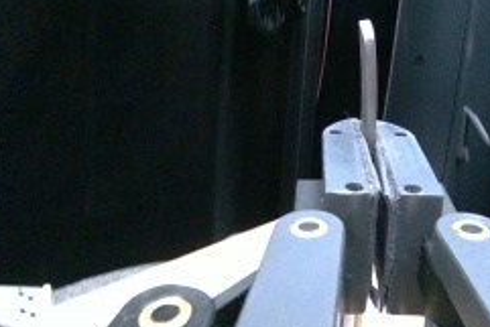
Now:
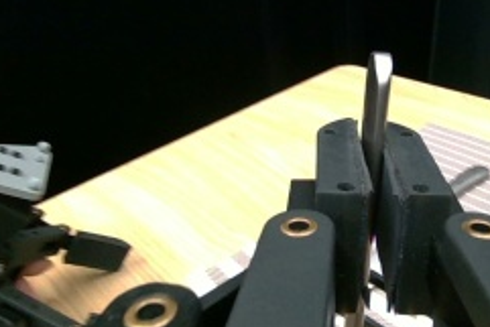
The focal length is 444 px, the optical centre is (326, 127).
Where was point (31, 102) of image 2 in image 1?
out of view
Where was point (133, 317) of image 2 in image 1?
on the gripper
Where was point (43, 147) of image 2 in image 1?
[48, 290]
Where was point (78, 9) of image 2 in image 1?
[45, 126]
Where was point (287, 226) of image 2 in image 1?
on the gripper
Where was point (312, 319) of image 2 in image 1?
on the gripper
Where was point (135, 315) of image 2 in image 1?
on the gripper
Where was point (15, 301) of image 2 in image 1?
out of view
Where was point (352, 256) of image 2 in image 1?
on the gripper
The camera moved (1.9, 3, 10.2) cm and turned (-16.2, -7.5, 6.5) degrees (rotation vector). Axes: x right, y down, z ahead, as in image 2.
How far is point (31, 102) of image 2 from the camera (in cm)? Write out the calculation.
Same point in image 1: out of view, so can't triangulate
Depth ≈ 102.8 cm
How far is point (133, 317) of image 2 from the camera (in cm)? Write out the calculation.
Same point in image 1: it moves with the camera, so can't triangulate
Depth ≈ 5.4 cm
